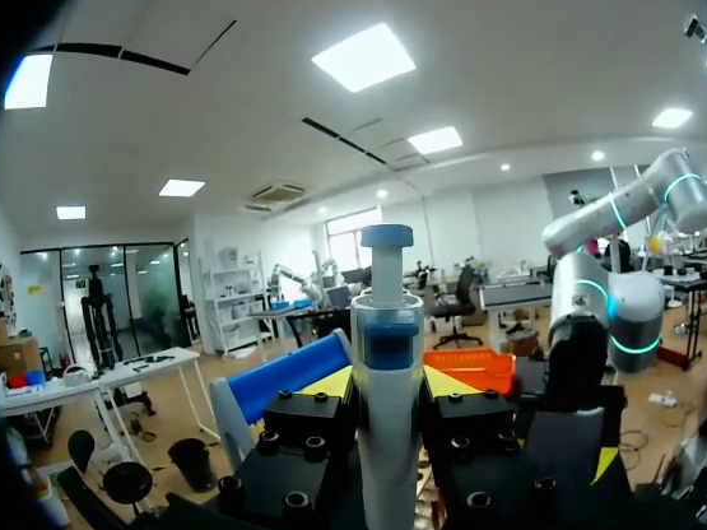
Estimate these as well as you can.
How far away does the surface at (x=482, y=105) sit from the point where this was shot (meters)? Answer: 2.232 meters.
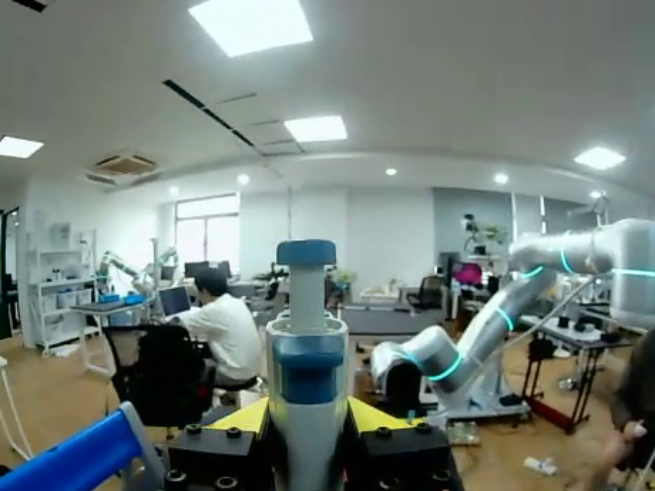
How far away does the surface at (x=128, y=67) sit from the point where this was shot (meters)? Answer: 1.558 meters.
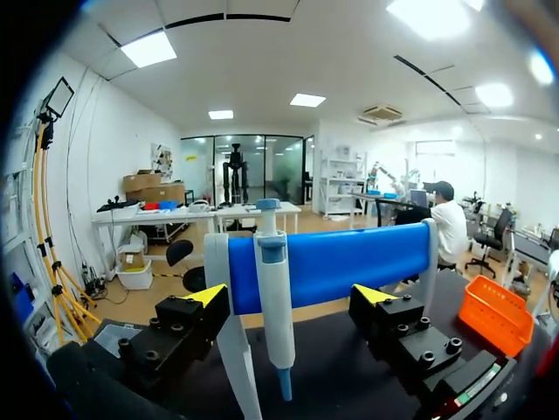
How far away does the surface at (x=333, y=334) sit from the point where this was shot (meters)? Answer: 0.337 meters.
